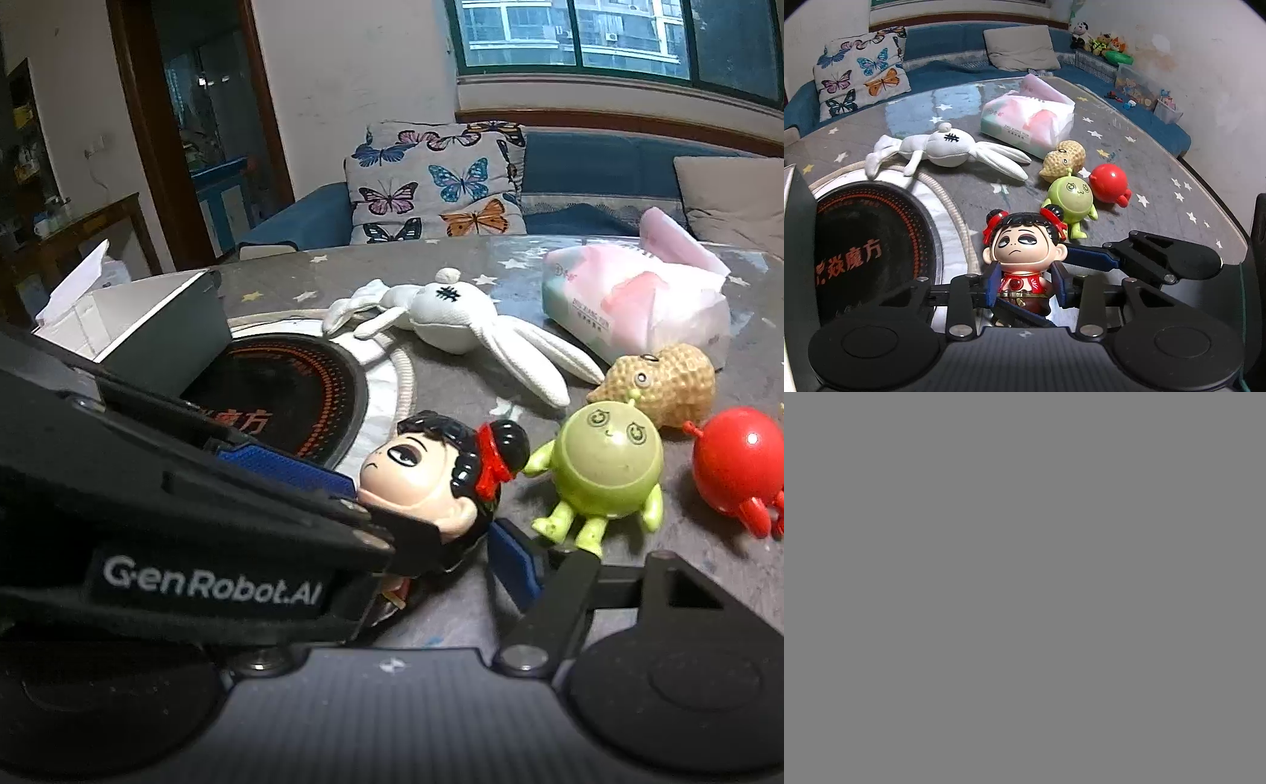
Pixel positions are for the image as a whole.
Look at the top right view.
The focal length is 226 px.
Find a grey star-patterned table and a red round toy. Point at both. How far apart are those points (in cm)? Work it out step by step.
Grey star-patterned table: at (1160, 169), depth ≈ 37.2 cm
Red round toy: at (1109, 184), depth ≈ 24.8 cm
Difference in the image plane ≈ 17.0 cm
Depth difference = 37.2 − 24.8 = 12.4 cm
Total distance = √(difference in the image plane² + depth difference²) = √(17.0² + 12.4²) = 21.0 cm
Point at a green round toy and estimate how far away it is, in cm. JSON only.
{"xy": [1070, 199], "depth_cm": 21.4}
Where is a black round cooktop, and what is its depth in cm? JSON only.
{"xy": [868, 241], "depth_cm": 19.7}
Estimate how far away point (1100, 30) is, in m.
1.612
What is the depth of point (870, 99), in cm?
93.7
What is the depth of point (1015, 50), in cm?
146.6
